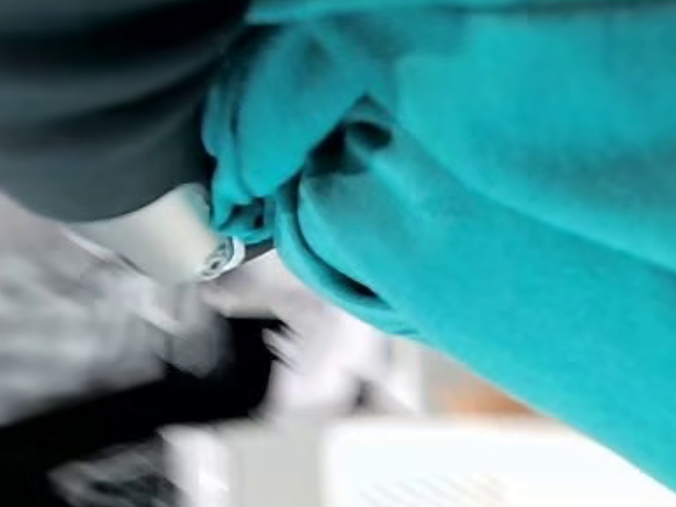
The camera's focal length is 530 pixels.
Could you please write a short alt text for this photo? A close-up of folded, bright fabric beside a dark rounded shape, with a blurred background.
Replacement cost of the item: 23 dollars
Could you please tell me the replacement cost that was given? 23 dollars
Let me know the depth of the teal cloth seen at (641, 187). 64 millimetres
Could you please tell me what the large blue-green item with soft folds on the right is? It appears to be a piece of cloth.
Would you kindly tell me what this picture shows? It shows a close view of gathered teal fabric next to a dark grey form and a pale piece with a small rounded end, above a blurry black, white and grey background.
